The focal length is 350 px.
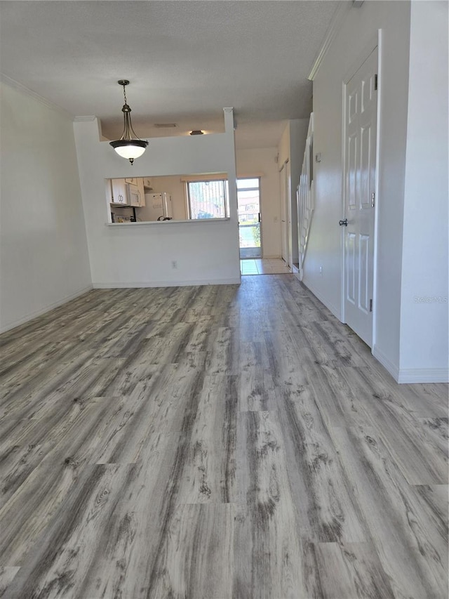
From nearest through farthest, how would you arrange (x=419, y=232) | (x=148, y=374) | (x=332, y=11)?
1. (x=419, y=232)
2. (x=148, y=374)
3. (x=332, y=11)

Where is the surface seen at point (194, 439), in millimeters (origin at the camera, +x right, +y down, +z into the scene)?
(-147, 688, 1747)

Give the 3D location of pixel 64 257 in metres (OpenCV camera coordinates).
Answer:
(-2.38, -0.62, 5.26)

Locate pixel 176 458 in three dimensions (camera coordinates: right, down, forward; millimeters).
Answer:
(-219, 722, 1614)

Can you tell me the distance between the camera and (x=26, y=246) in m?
4.31

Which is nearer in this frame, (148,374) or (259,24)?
(148,374)

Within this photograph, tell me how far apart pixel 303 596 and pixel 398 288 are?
66.0 inches

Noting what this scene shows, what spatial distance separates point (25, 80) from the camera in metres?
4.11

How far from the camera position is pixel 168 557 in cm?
113

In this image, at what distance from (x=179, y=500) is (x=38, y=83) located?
4856 mm

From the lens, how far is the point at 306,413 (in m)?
1.92

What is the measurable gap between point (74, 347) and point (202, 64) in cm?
331

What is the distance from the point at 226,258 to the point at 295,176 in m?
2.13

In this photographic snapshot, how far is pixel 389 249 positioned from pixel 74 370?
2377 millimetres

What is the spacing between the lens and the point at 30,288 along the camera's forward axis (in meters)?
4.39

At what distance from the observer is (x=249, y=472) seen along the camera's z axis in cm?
150

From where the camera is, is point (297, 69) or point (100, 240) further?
point (100, 240)

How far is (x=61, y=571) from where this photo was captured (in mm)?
1103

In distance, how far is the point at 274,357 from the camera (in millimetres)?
2709

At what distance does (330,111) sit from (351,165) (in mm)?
985

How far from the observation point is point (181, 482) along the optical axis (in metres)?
1.46

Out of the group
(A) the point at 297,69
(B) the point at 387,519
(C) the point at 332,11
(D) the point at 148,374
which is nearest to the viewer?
(B) the point at 387,519

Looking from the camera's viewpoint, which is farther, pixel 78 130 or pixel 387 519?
pixel 78 130
